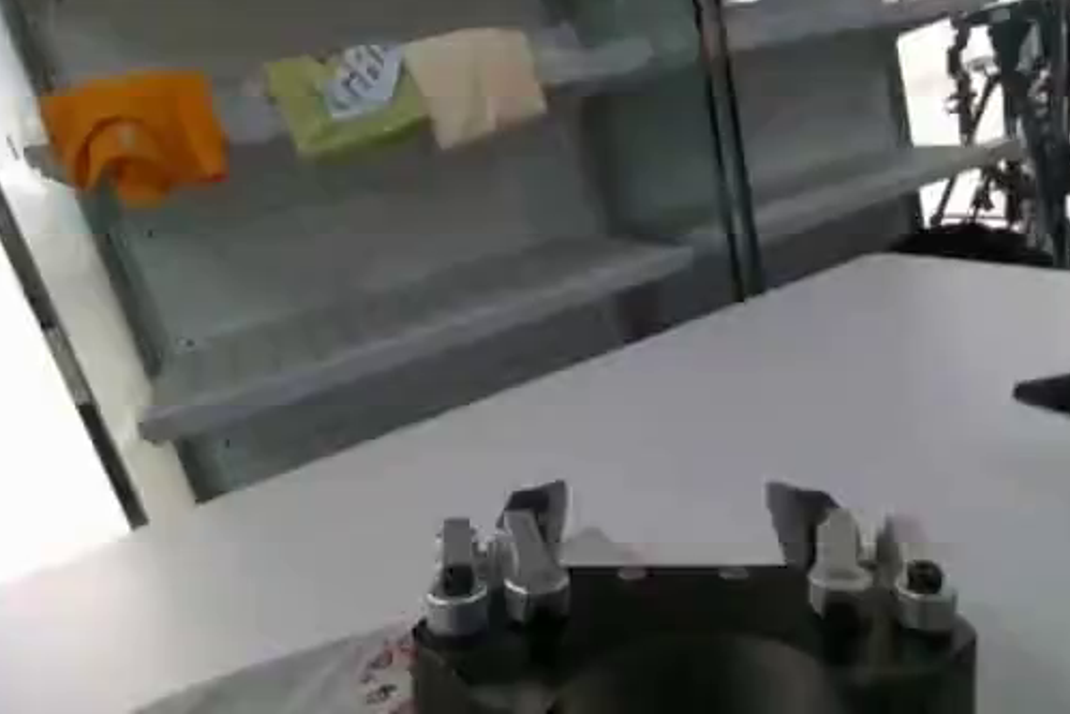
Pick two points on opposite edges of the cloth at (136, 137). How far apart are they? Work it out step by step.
True span ≈ 15.3 cm
Edges: (119, 78), (155, 202)
Span in pixels = √((155 − 119)² + (202 − 78)²) = 129 px
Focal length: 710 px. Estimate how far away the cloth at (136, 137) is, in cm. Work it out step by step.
Depth = focal length × true span ÷ span in pixels = 710 × 15.3 ÷ 129 = 84.2 cm
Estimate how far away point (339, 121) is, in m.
0.983
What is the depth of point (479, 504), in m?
0.426
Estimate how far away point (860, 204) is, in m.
1.502
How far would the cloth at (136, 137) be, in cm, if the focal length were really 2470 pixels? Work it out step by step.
Depth = focal length × true span ÷ span in pixels = 2470 × 15.3 ÷ 129 = 293.0 cm
